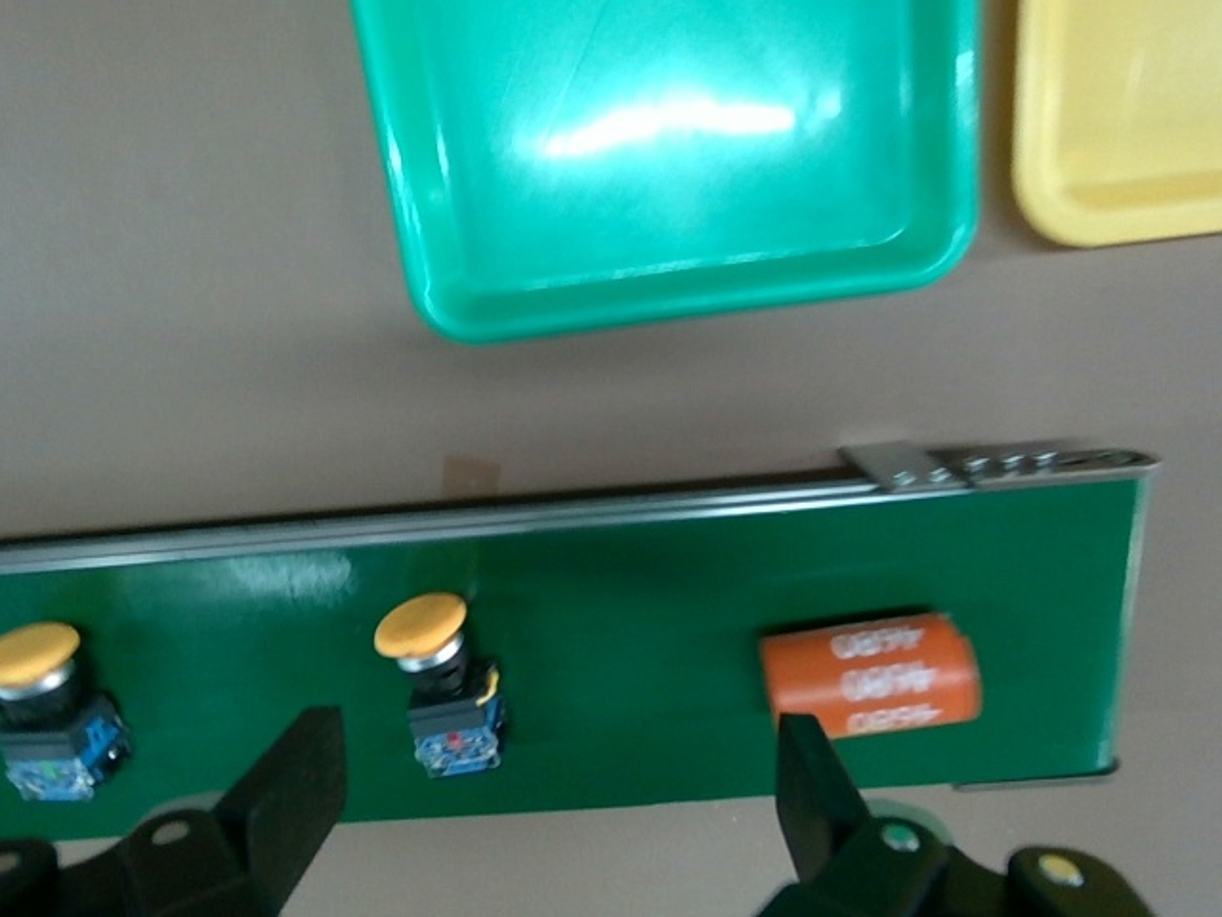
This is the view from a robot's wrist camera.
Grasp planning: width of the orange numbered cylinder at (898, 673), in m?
About 0.045 m.
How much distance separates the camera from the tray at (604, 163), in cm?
About 33.7 cm.
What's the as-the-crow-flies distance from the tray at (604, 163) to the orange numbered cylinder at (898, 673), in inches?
About 10.2 in.
